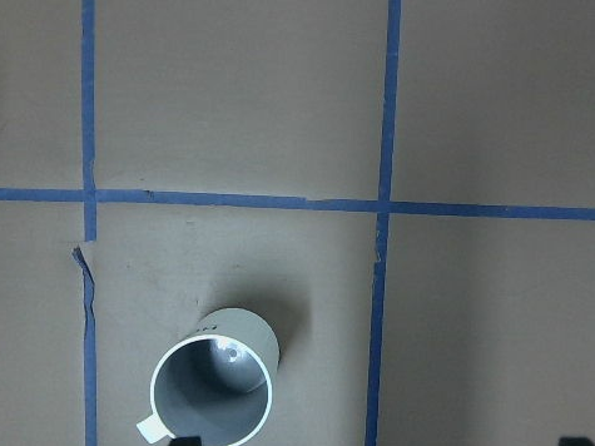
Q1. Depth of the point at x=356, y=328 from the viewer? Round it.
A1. Its depth is about 48 cm.

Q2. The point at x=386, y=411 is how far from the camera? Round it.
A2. It's 49 cm away.

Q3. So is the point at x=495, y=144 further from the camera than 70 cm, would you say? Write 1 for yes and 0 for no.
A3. 0

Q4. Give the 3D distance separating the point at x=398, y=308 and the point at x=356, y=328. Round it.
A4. roughly 4 cm

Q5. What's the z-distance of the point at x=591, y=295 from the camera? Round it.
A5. 47 cm.

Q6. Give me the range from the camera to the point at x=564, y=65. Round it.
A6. The camera is 46 cm from the point at x=564, y=65.

